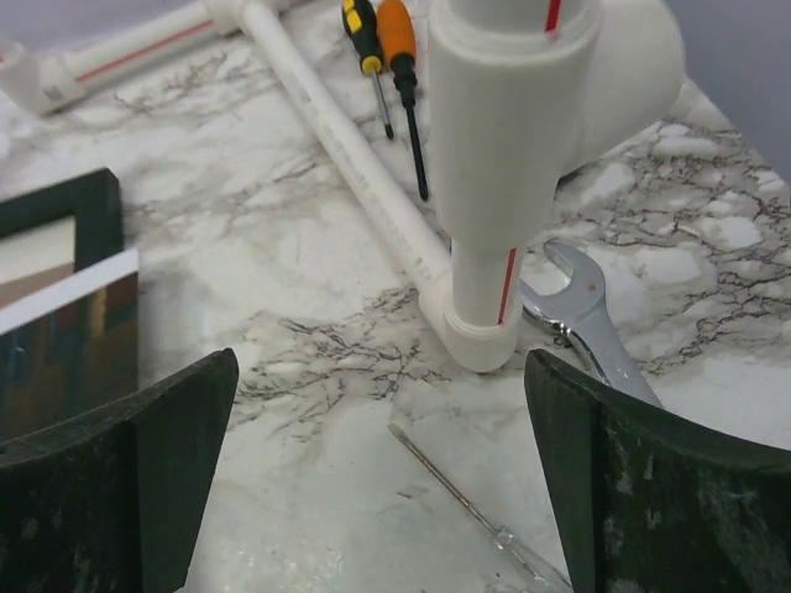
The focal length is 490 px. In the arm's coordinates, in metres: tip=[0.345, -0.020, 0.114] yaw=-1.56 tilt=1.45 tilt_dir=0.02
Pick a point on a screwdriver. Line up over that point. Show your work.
Screwdriver: pixel (361, 37)
Where the gripper would land: (414, 449)
Error right in the image ≈ -0.027 m
Error up in the image ≈ 0.296 m
Image right, in the arm's axes = (cos(yaw), sin(yaw)) = (cos(-1.56), sin(-1.56)) = (0.011, -1.000)
Image up, in the arm's axes = (-sin(yaw), cos(yaw)) = (1.000, 0.011)
Move = error right * image right + error up * image up = -0.027 * (0.011, -1.000) + 0.296 * (1.000, 0.011) = (0.296, 0.030) m
Goal = tip + move = (0.345, -0.020) + (0.296, 0.030) = (0.641, 0.010) m
Distance to move = sqrt(0.296^2 + 0.030^2) = 0.298 m
Lined up already (within 0.02 m)? 0.298 >= 0.02, so no
